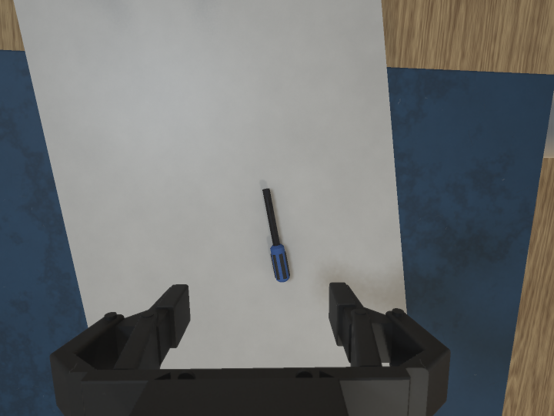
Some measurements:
The TCP must translate sideways to align with the screwdriver at pixel (277, 246), by 1.0 cm to the right.
The screwdriver at pixel (277, 246) lies ahead of the gripper tips, along the gripper axis, by 23.1 cm.
Moving straight along its axis, the tool tip reaches the level of pixel (33, 28) after 25.8 cm.
